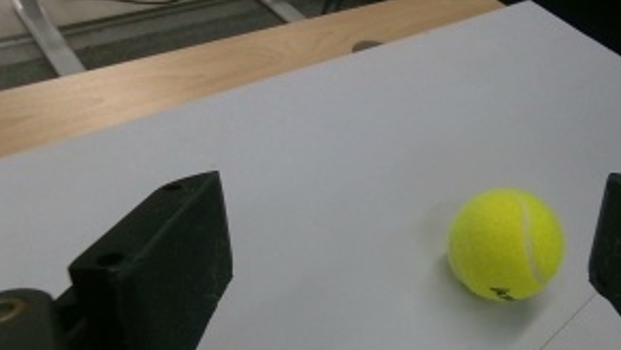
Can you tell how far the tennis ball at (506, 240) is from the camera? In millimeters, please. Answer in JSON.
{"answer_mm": 247}
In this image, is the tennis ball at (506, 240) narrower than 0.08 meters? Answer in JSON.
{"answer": true}
